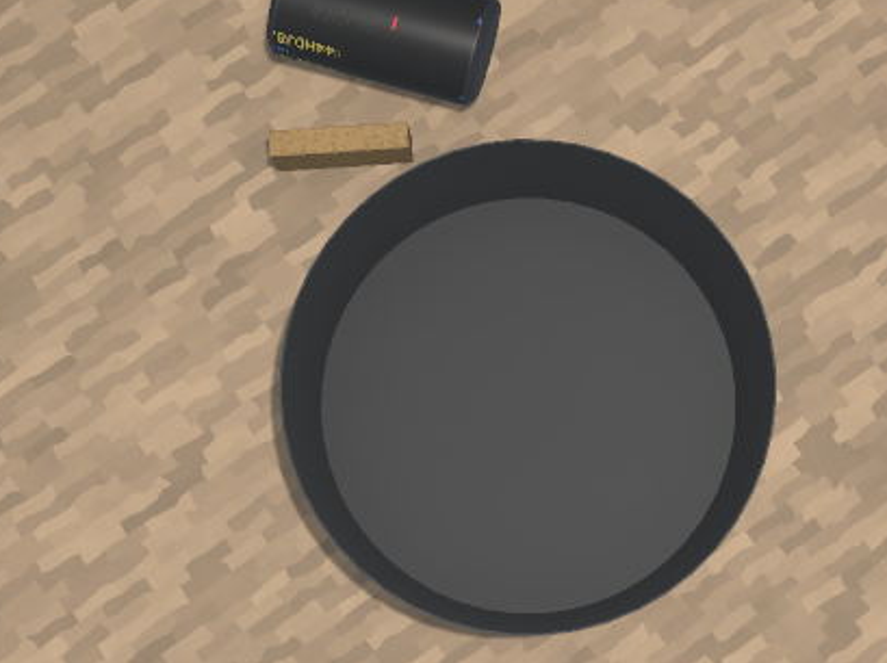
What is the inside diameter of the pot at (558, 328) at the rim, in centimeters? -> About 25 cm.
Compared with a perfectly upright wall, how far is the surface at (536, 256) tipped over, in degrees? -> About 90°.
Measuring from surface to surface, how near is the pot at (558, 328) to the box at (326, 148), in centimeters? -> About 3 cm.
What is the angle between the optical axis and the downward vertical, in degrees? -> About 8°.
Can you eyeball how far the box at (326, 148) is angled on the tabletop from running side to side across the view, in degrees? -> About 3°.
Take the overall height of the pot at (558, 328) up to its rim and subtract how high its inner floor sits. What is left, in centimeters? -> About 11 cm.
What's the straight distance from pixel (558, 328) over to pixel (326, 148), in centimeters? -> About 17 cm.
